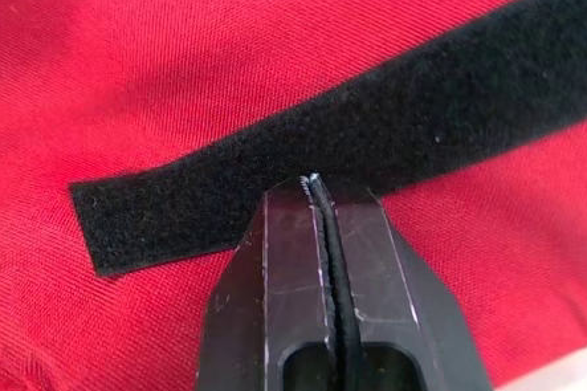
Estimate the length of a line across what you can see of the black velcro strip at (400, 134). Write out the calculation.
Physical size ≈ 2.3 cm
Edge pixels: (373, 69), (420, 180)
Size in pixels = √((420 - 373)² + (180 - 69)²) = 121 px
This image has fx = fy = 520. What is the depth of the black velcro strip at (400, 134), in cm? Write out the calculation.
Distance from the camera = focal length × physical size / size in pixels = 520 × 2.3 / 121 = 9.9 cm
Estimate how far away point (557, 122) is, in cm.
9.6
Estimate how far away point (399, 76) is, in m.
0.097
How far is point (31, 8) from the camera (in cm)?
11.9
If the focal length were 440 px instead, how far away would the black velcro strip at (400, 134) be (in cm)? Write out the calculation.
Distance from the camera = focal length × physical size / size in pixels = 440 × 2.3 / 121 = 8.4 cm
